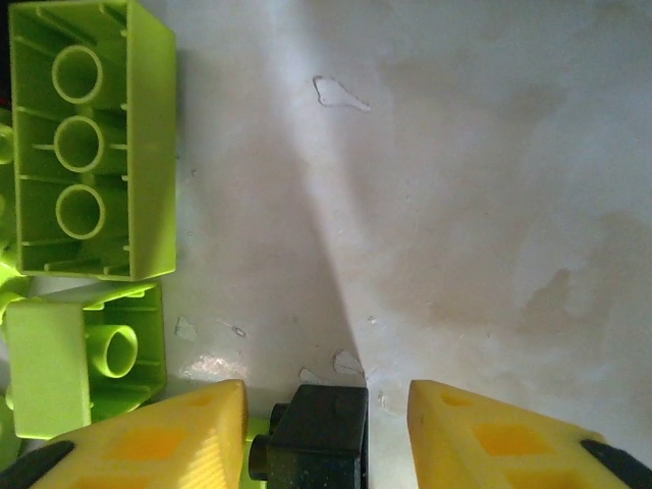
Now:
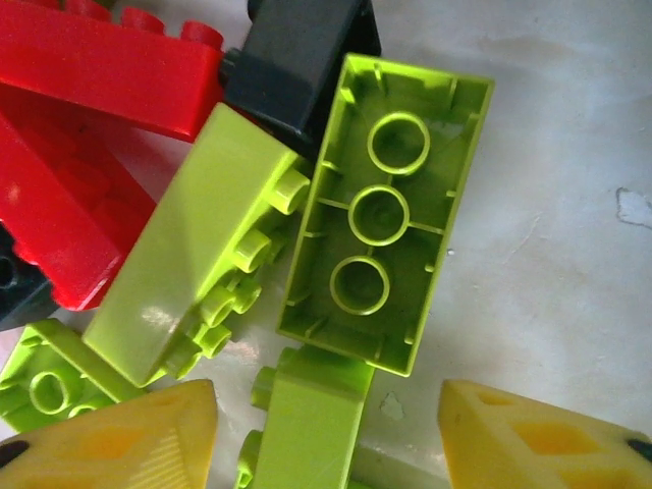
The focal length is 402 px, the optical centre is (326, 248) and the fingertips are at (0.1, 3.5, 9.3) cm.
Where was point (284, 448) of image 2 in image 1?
[29, 370]
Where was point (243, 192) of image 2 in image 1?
out of view
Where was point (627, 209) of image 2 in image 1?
[324, 93]
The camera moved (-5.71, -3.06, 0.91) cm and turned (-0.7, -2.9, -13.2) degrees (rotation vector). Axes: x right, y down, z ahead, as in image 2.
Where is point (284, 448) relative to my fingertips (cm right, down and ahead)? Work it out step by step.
In image 1: (29, 370)
Lens distortion: small
Without the rotation = (29, 370) rotated by (0.7, 2.9, 13.2) degrees = (42, 294)
Shift in x = 42 - 284 = -242 px
Pixels from centre = 42 - 326 = -284 px
Depth = (focal length * move right - pixels from centre * move ahead) / shift = (402 * (-5.71) - (-284) * 0.91) / (-242) = (-2295.42 - (-258.44)) / (-242) = -2036.98 / (-242) = 8.4 cm
Right of the camera = (x - centre x) * depth / focal length = (284 - 326) * 8.4 / 402 = -0.9 cm
Down from the camera = (y - centre y) * depth / focal length = (448 - 248) * 8.4 / 402 = 4.2 cm
Offset = (right, down, depth) - fingertips = (-0.9, 4.2, 8.4) - (0.1, 3.5, 9.3) = (-1.0, 0.7, -0.9) cm
Between the fingers? yes
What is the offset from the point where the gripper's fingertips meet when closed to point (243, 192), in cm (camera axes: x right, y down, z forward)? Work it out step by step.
In image 1: out of view, so can't triangulate
Depth ≈ 8.2 cm
Right of the camera = (x - centre x) * depth / focal length = (243 - 326) * 8.2 / 402 = -1.7 cm
Down from the camera = (y - centre y) * depth / focal length = (192 - 248) * 8.2 / 402 = -1.1 cm
Offset = (right, down, depth) - fingertips = (-1.7, -1.1, 8.2) - (0.1, 3.5, 9.3) = (-1.8, -4.6, -1.1) cm
Between the fingers? no
